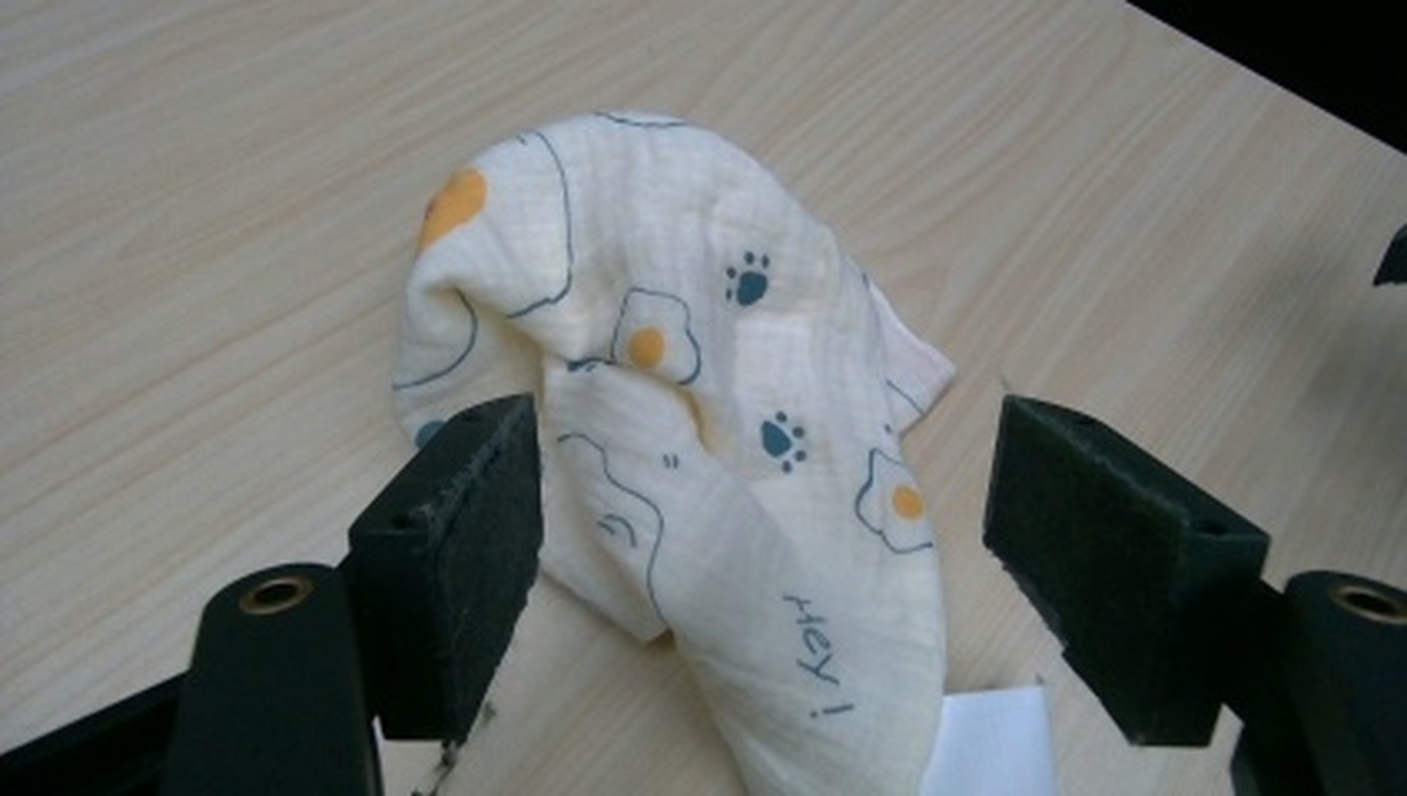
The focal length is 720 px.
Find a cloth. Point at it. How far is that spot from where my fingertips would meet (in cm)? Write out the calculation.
Where the fingertips would meet: pixel (765, 446), depth ~ 11.4 cm
Cloth: pixel (715, 436), depth ~ 17.4 cm
Forward = object depth - fingertip depth = 17.4 - 11.4 = 6.0 cm
Right of the fingertips ~ -0.7 cm
Down from the fingertips ~ 0.2 cm
Distance = sqrt(forward**2 + right**2 + down**2) = sqrt(6.0**2 + (-0.7)**2 + 0.2**2) = 6.0 cm
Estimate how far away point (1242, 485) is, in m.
0.224
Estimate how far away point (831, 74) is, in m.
0.304
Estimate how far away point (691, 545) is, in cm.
15.7
